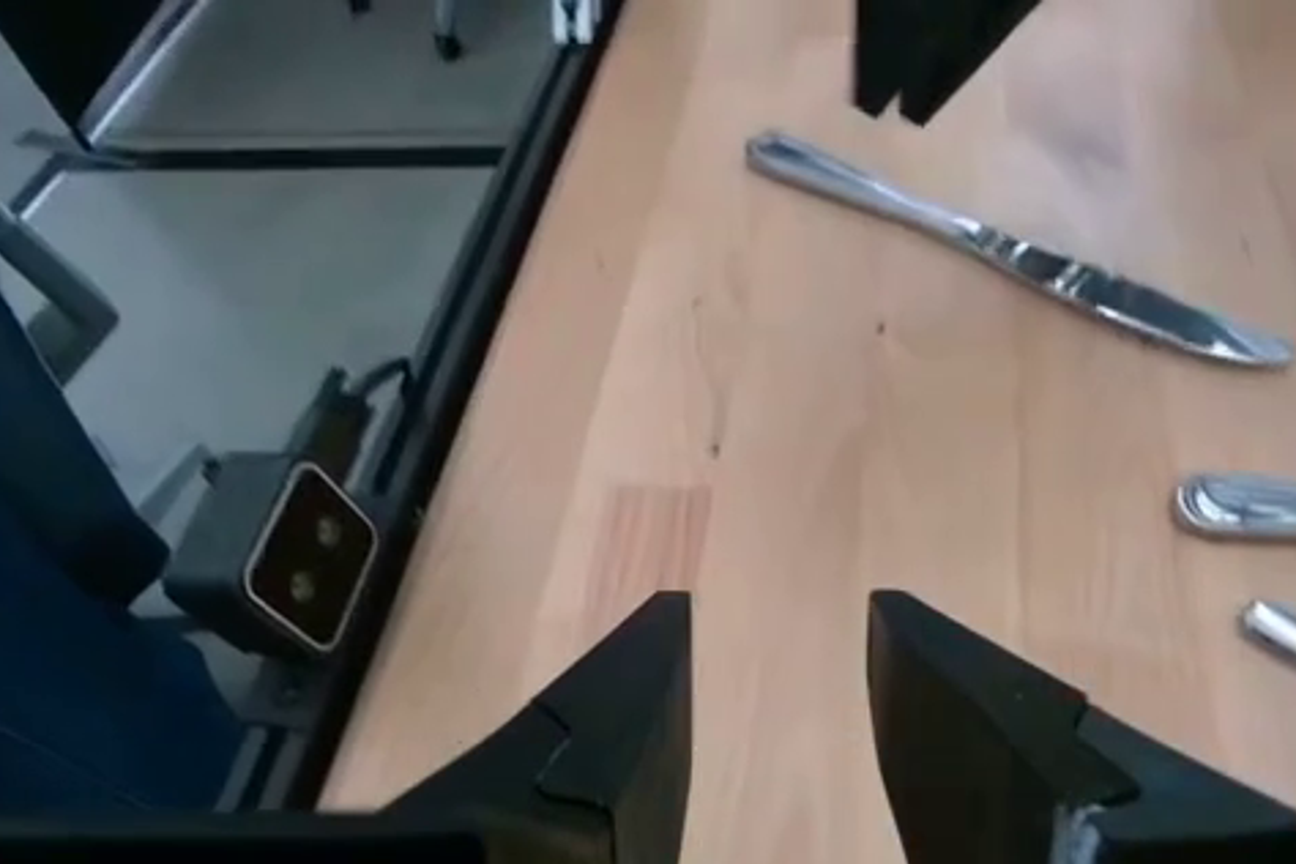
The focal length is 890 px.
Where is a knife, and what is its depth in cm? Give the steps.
Location: (786, 159)
Edge pixels: (746, 145), (1279, 366)
Span in pixels = sqrt((1279 - 746)^2 + (366 - 145)^2) = 577 px
Physical span ≈ 21.6 cm
Depth = focal length * physical span / span in pixels = 890 * 21.6 / 577 = 33.3 cm
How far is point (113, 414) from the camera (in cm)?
148.7
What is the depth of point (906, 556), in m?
0.26
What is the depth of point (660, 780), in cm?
7.9
